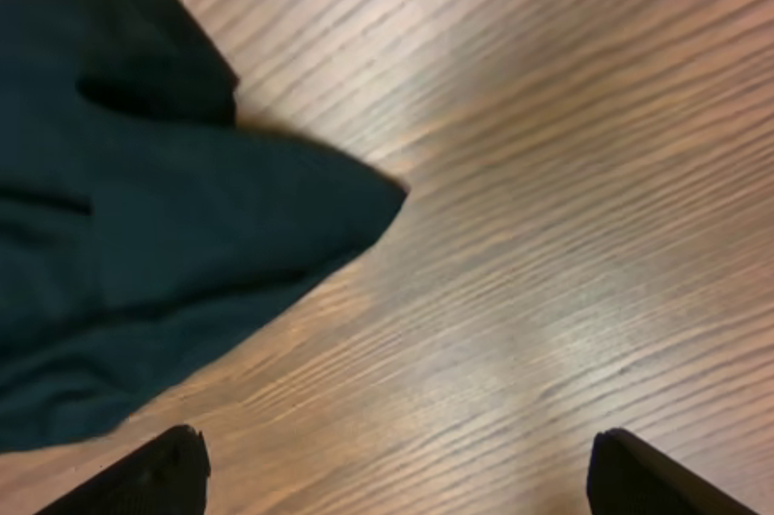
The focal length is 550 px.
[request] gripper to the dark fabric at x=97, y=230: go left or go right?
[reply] left
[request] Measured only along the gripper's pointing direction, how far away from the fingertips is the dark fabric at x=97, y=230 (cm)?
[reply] 21.5
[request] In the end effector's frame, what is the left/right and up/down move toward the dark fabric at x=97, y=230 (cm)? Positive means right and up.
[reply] (-17.0, -4.5)
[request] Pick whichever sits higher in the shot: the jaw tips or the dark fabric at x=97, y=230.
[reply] the dark fabric at x=97, y=230
